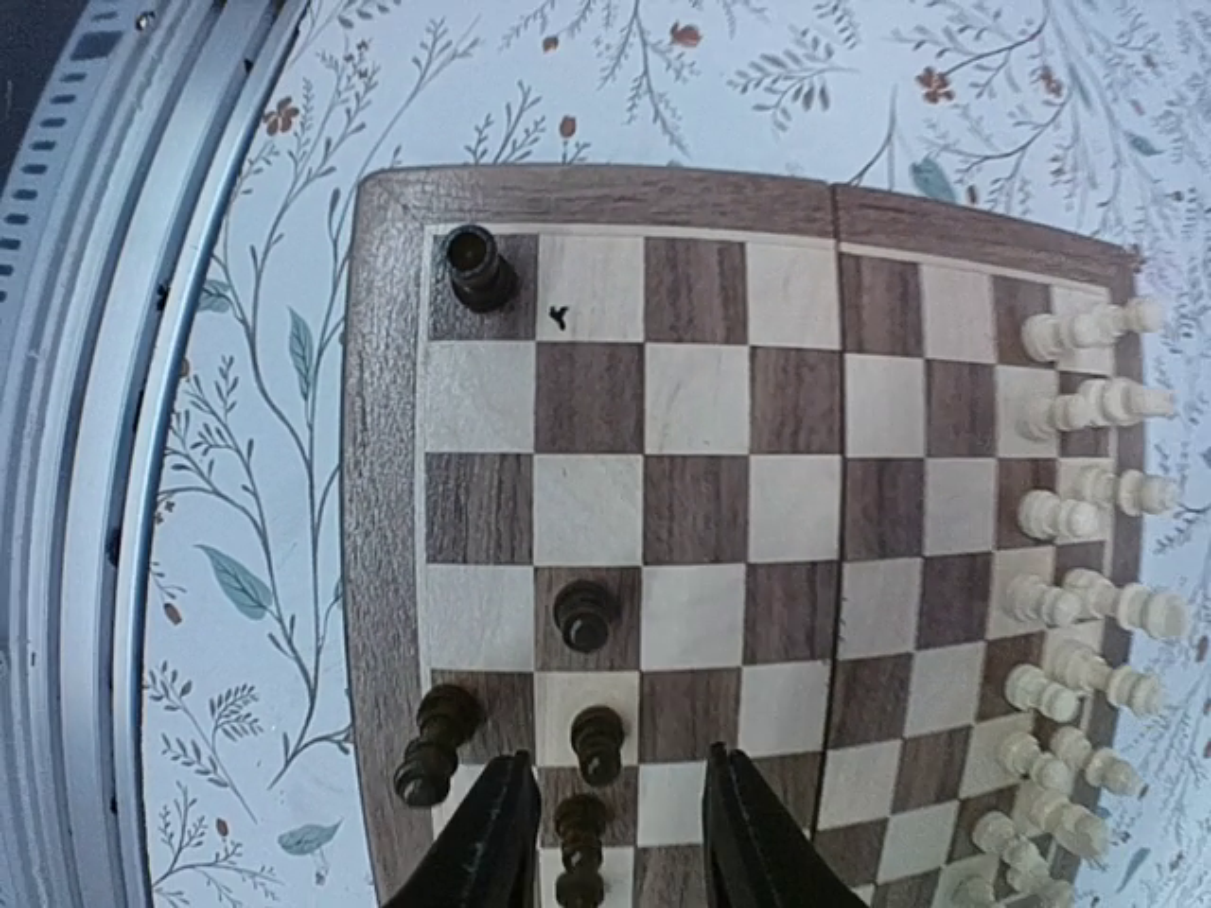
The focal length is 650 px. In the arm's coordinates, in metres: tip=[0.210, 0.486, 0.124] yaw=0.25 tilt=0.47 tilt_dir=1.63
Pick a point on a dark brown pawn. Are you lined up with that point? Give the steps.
Dark brown pawn: at (451, 714)
Going straight down, the gripper lands at: (591, 663)
Offset right in the picture ≈ -0.037 m
Offset up in the picture ≈ -0.015 m
Picture right, in the arm's axes = (cos(yaw), sin(yaw)) = (cos(0.25), sin(0.25)) = (0.969, 0.247)
Picture up, in the arm's axes = (-sin(yaw), cos(yaw)) = (-0.247, 0.969)
Move = offset right × picture right + offset up × picture up = -0.037 × (0.969, 0.247) + (-0.015) × (-0.247, 0.969) = (-0.032, -0.024) m
Target = tip + move = (0.210, 0.486) + (-0.032, -0.024) = (0.178, 0.462) m
Distance to move = √((-0.032)² + (-0.024)²) = 0.040 m
Lined up (within 0.02 m)? 0.040 ≥ 0.02, so no
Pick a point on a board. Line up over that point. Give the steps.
Board: at (733, 407)
Going straight down, the gripper lands at: (591, 663)
Offset right in the picture ≈ 0.042 m
Offset up in the picture ≈ 0.065 m
Picture right, in the arm's axes = (cos(yaw), sin(yaw)) = (cos(0.25), sin(0.25)) = (0.969, 0.247)
Picture up, in the arm's axes = (-sin(yaw), cos(yaw)) = (-0.247, 0.969)
Move = offset right × picture right + offset up × picture up = 0.042 × (0.969, 0.247) + 0.065 × (-0.247, 0.969) = (0.025, 0.073) m
Target = tip + move = (0.210, 0.486) + (0.025, 0.073) = (0.235, 0.559) m
Distance to move = √(0.025² + 0.073²) = 0.077 m
Lined up already (within 0.02 m)? 0.077 ≥ 0.02, so no
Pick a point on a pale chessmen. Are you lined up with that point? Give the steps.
Pale chessmen: at (1158, 613)
Going straight down, the gripper lands at: (591, 663)
Offset right in the picture ≈ 0.170 m
Offset up in the picture ≈ -0.001 m
Picture right, in the arm's axes = (cos(yaw), sin(yaw)) = (cos(0.25), sin(0.25)) = (0.969, 0.247)
Picture up, in the arm's axes = (-sin(yaw), cos(yaw)) = (-0.247, 0.969)
Move = offset right × picture right + offset up × picture up = 0.170 × (0.969, 0.247) + (-0.001) × (-0.247, 0.969) = (0.165, 0.041) m
Target = tip + move = (0.210, 0.486) + (0.165, 0.041) = (0.375, 0.527) m
Distance to move = √(0.165² + 0.041²) = 0.170 m
Lined up (within 0.02 m)? 0.170 ≥ 0.02, so no
